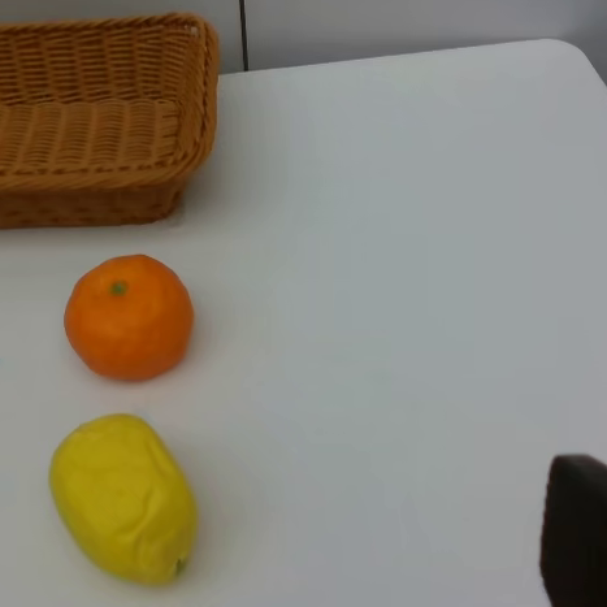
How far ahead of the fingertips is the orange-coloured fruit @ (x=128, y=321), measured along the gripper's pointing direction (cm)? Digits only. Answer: 28.1
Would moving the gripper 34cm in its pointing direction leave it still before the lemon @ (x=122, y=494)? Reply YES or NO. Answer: NO.
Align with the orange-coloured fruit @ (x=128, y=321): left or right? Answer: left
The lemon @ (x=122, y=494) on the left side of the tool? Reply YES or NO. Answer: YES.
